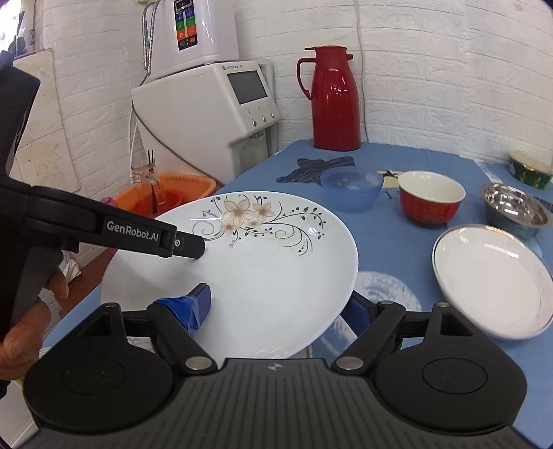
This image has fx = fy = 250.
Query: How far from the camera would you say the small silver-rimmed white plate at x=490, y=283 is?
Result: 211 mm
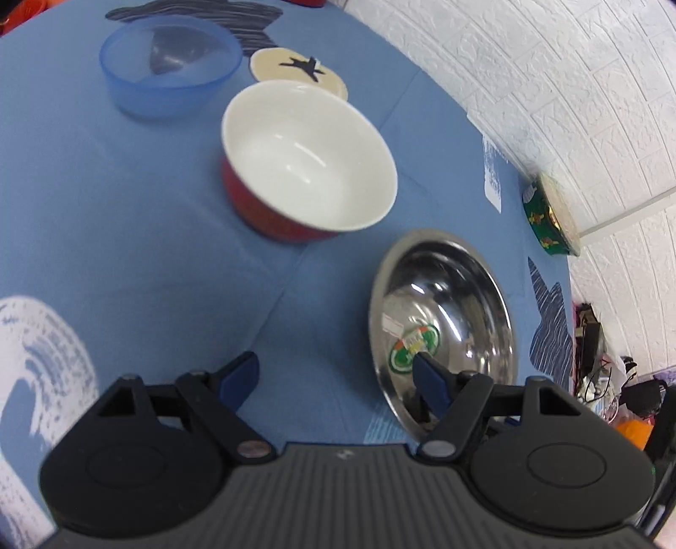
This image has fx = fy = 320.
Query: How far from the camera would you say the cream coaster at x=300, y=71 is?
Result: 259 mm
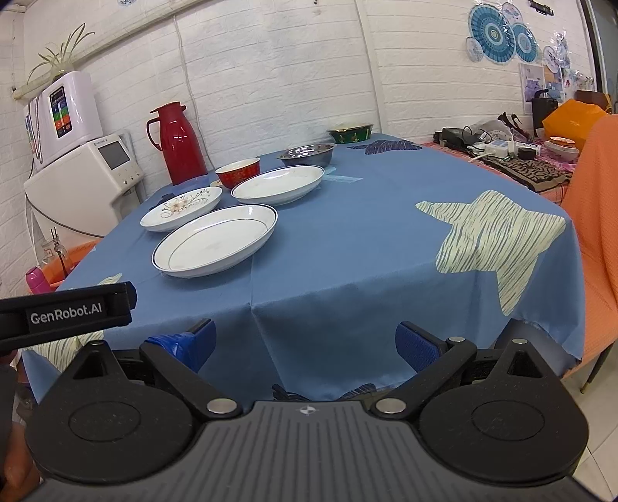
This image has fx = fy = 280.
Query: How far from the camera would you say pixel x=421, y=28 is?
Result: 835 mm
